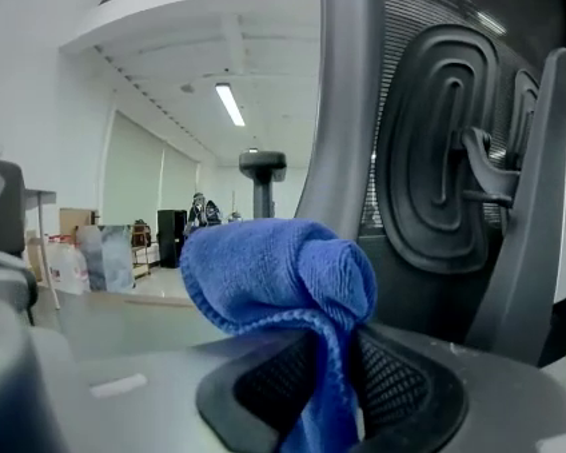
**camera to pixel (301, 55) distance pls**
About 211.3cm.

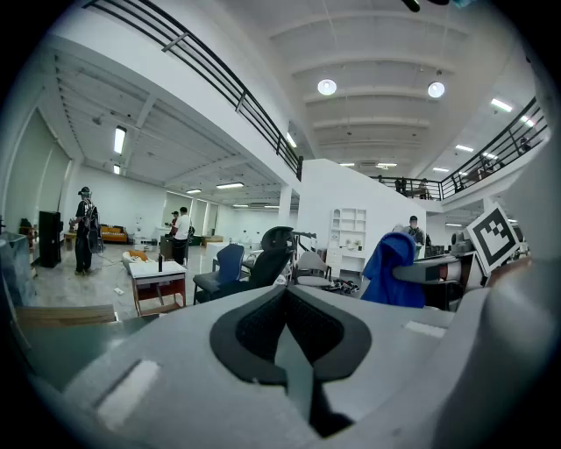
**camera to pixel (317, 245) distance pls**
About 383.5cm.

